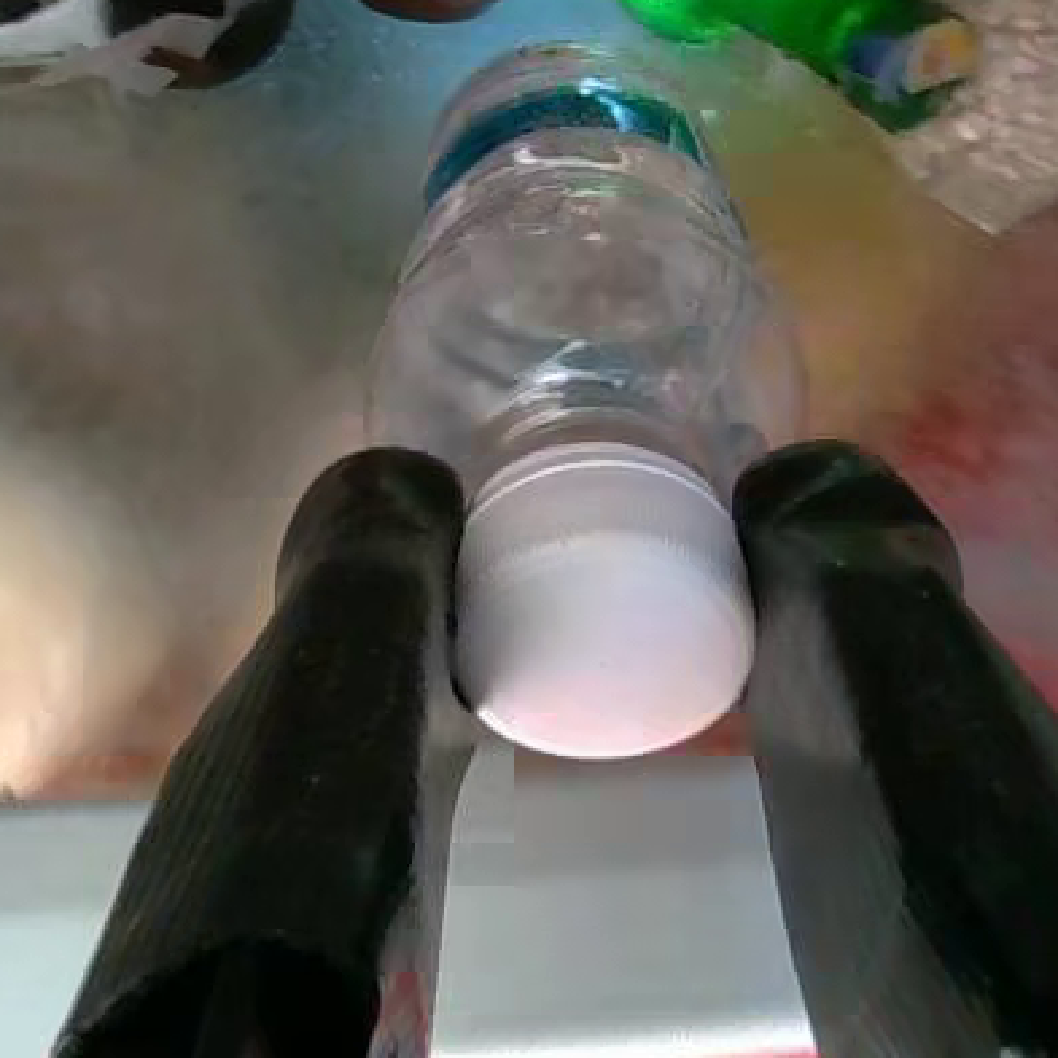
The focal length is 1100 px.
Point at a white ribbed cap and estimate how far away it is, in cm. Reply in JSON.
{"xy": [607, 615], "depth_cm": 8.7}
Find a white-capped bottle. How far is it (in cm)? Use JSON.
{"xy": [588, 348], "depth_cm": 12.5}
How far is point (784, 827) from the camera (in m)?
0.086
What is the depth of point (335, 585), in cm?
7.6
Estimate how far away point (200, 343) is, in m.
0.239
